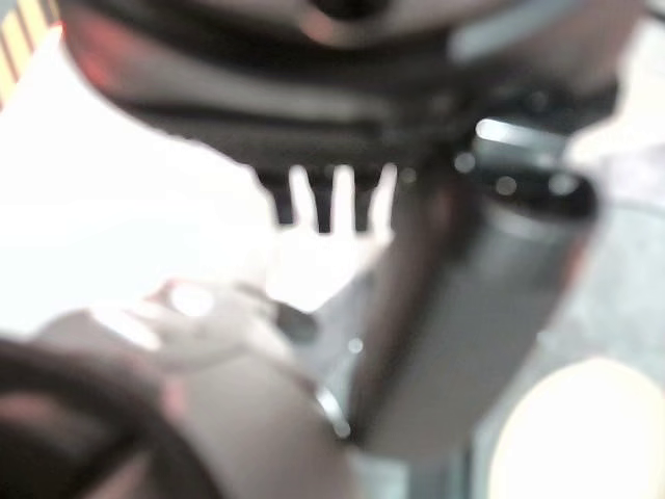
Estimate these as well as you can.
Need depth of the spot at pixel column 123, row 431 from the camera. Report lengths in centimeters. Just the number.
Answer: 4.9
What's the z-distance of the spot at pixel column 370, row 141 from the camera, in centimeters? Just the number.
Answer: 5.8
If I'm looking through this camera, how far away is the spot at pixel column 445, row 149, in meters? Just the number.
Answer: 0.056
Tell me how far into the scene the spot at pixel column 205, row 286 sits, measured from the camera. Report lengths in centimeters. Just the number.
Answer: 11.1
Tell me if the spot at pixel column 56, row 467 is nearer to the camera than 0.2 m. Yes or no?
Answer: yes
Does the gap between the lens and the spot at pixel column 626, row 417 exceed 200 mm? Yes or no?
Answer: yes
